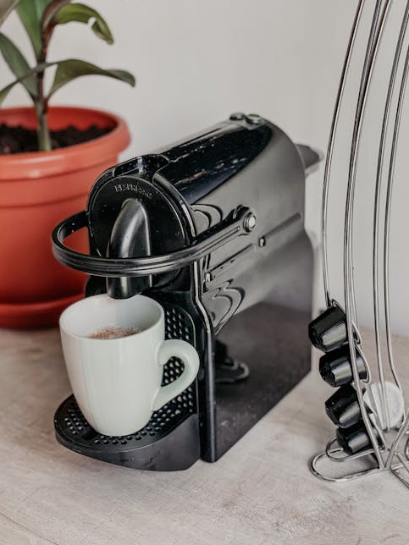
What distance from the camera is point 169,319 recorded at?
0.59 m

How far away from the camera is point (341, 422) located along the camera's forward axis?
59 cm

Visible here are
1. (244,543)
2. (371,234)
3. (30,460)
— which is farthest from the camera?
(371,234)

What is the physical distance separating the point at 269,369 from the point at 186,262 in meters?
0.19

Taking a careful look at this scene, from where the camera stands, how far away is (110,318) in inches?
23.7

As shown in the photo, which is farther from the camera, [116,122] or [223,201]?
[116,122]

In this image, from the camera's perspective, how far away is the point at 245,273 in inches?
24.3

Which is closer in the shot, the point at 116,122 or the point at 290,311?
the point at 290,311

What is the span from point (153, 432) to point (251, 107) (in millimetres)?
410

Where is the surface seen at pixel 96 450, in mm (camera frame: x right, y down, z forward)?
(-78, 130, 567)

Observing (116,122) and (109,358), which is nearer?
(109,358)

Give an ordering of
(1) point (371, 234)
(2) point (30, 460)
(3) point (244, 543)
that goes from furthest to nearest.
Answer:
(1) point (371, 234) → (2) point (30, 460) → (3) point (244, 543)

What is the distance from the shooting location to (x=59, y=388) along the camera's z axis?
730mm

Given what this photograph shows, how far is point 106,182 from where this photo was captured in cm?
58

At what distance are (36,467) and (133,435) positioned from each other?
97 millimetres

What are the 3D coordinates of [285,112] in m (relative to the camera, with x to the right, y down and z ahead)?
(0.09, -0.17, 0.82)

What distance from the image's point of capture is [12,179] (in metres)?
0.76

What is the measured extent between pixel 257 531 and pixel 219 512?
0.11 ft

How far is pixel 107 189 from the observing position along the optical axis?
1.90 ft

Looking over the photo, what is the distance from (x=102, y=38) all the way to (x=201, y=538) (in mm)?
442

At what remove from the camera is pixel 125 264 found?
20.4 inches

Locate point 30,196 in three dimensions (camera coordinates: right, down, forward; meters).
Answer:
(-0.17, -0.08, 0.77)

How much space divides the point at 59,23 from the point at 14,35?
0.31 meters
